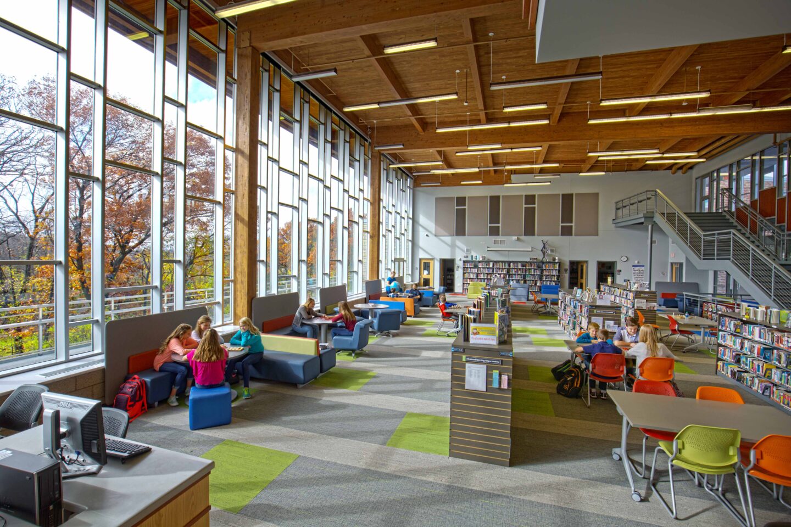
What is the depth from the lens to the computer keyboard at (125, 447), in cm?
239.3
